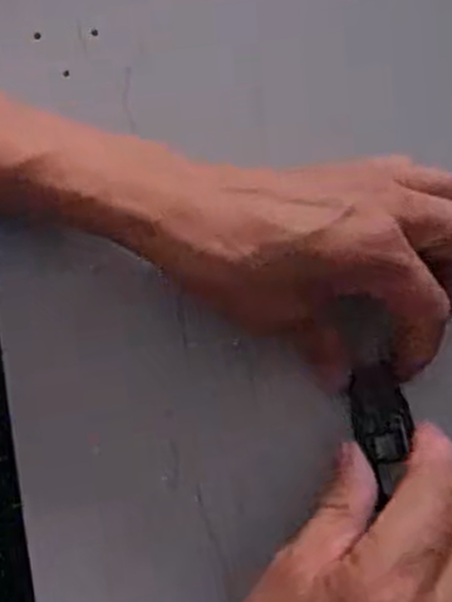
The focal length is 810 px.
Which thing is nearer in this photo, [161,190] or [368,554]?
[368,554]

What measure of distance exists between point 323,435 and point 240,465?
0.126ft

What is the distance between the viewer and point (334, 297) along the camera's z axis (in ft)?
1.04

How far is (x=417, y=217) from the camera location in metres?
0.31

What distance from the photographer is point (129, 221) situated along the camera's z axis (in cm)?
30.1

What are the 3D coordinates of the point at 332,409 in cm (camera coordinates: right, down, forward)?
(4.4, 4.4, 35.2)

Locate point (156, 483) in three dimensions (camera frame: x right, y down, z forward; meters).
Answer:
(-0.030, 0.078, 0.368)

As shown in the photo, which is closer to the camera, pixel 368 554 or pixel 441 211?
pixel 368 554

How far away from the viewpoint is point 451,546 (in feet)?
0.90

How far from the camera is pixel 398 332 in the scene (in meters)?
0.32

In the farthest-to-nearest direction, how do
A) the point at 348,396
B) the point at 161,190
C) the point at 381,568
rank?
the point at 348,396 > the point at 161,190 > the point at 381,568

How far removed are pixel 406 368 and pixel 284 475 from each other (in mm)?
70

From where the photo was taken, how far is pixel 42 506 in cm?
37.4

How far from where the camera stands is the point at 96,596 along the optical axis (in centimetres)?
36.5

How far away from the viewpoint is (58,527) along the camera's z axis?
0.38m

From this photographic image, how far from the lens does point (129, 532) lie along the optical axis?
14.55 inches

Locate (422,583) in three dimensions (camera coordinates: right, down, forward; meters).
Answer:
(0.061, 0.086, 0.268)

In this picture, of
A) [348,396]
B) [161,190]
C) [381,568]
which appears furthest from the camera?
[348,396]

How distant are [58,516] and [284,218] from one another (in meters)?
0.17

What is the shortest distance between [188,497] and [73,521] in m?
0.05

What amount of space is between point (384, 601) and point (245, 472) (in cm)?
10.6
